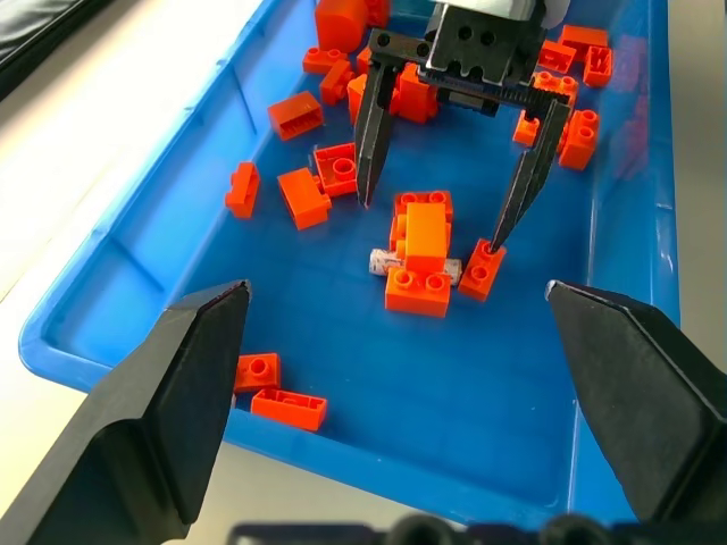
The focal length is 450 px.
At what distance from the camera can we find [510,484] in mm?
184

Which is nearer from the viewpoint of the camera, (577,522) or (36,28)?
(577,522)

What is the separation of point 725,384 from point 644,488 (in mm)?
21

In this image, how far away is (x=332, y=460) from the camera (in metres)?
0.14

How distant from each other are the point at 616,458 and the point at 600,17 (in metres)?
0.34

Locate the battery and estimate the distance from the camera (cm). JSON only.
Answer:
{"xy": [382, 262], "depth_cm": 22.5}

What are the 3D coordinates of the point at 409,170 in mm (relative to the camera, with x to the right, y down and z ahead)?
(28, -64, 267)

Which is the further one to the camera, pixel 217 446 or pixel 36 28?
pixel 36 28

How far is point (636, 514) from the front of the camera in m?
0.07

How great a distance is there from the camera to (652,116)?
8.15 inches

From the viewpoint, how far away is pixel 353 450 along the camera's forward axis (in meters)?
0.14

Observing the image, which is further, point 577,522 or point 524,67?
point 524,67

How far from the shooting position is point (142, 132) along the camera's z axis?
11.34 inches

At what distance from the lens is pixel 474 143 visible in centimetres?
27.6

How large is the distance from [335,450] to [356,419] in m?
0.06

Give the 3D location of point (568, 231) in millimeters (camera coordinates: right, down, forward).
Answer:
(111, -25, 242)

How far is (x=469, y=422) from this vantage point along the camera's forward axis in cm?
19.7

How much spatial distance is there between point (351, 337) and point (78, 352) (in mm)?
115
